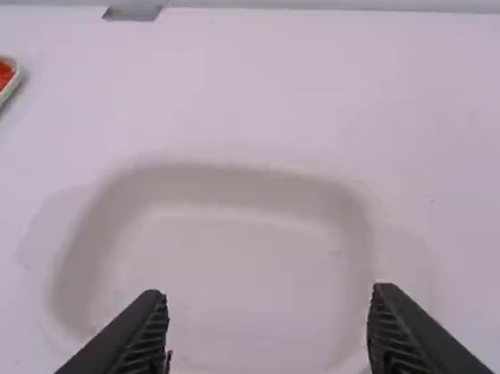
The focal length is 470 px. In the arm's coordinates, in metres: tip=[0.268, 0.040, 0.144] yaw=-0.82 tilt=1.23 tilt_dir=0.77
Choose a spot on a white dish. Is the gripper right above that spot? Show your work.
White dish: at (241, 180)
Going straight down, the gripper lands: below the image
Error right in the image ≈ -0.027 m
Error up in the image ≈ 0.167 m
Image right, in the arm's axes = (cos(yaw), sin(yaw)) = (cos(-0.82), sin(-0.82)) = (0.682, -0.731)
Image up, in the arm's axes = (-sin(yaw), cos(yaw)) = (0.731, 0.682)
Move = error right · image right + error up · image up = -0.027 · (0.682, -0.731) + 0.167 · (0.731, 0.682) = (0.104, 0.134) m
New position = tip + move = (0.268, 0.040) + (0.104, 0.134) = (0.372, 0.174) m
Length of the move = √(0.104² + 0.134²) = 0.170 m
Lined up (within 0.02 m)? 0.170 ≥ 0.02, so no
